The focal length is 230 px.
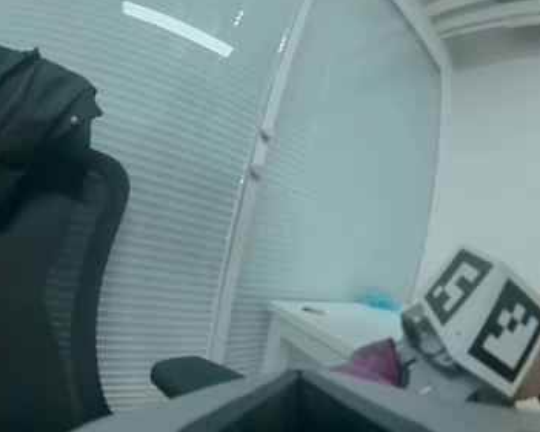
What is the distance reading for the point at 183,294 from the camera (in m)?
0.526

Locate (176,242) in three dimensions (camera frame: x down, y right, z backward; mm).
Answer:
(56, -219, -523)

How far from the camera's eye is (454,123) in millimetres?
1348

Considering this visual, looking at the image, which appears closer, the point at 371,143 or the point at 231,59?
the point at 231,59

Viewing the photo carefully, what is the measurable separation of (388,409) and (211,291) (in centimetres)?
55.5

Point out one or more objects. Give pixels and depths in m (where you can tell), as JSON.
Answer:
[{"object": "armrest", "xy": [196, 372], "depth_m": 0.236}, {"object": "dark jacket", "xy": [20, 120]}]

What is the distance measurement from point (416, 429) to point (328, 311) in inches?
25.34

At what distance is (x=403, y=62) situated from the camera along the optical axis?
3.471ft

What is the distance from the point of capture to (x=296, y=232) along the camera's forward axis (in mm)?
700

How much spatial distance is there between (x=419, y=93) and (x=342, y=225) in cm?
101.2

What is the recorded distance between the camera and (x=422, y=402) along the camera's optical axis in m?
0.054

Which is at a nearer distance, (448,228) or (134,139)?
(134,139)

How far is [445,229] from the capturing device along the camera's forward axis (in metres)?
1.175

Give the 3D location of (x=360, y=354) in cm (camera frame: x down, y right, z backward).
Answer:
(12.4, 8.2, -17.6)

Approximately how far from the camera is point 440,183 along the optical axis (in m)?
1.255

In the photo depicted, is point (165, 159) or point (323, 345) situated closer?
point (323, 345)

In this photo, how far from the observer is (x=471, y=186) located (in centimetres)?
114.4

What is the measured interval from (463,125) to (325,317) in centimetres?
167.6
